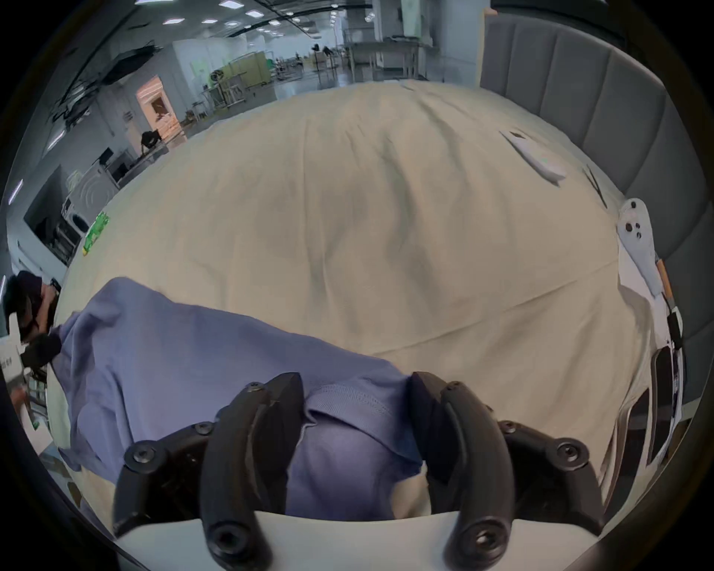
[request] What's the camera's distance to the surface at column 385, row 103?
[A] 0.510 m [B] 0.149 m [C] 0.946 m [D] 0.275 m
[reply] D
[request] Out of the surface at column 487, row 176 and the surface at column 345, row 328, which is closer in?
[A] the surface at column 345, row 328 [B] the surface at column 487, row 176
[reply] A
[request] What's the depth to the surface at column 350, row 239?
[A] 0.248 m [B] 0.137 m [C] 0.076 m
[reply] B
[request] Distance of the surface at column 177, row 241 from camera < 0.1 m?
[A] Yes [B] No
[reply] B
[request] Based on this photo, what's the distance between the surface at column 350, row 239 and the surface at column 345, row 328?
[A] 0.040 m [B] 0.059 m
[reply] B
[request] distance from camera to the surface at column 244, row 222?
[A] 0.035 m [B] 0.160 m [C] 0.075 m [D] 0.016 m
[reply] B
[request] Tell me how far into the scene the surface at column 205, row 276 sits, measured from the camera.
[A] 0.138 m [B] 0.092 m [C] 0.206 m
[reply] A
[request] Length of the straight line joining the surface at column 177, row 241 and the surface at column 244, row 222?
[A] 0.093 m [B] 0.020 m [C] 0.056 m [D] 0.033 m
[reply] A
